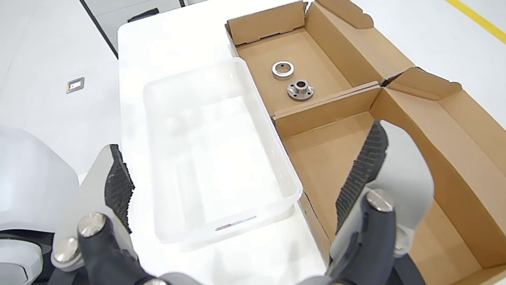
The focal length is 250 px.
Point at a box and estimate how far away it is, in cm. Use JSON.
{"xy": [497, 211], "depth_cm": 32.6}
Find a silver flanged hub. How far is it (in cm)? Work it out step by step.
Position in the image: (301, 89)
Endpoints: (287, 89), (313, 89)
Apparent size = 313 - 287 = 26 px
Real size ≈ 5.5 cm
Depth = focal length × real size / apparent size = 250 × 5.5 / 26 = 52.9 cm
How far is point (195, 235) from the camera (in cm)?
33.0
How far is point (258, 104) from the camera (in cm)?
41.7
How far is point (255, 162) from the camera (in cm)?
46.1
